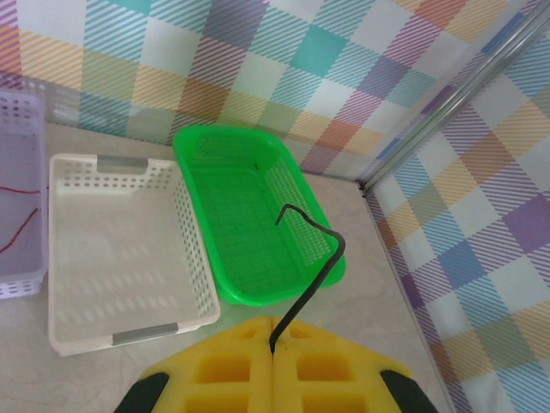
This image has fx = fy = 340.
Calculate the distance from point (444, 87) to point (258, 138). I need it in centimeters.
45.9 cm
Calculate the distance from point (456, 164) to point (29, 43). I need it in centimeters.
89.0 cm
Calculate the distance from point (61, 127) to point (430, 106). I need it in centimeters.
82.9 cm
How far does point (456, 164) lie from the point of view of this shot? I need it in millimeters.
805 mm
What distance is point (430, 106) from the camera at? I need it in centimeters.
83.2 cm
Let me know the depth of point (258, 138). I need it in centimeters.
75.0 cm
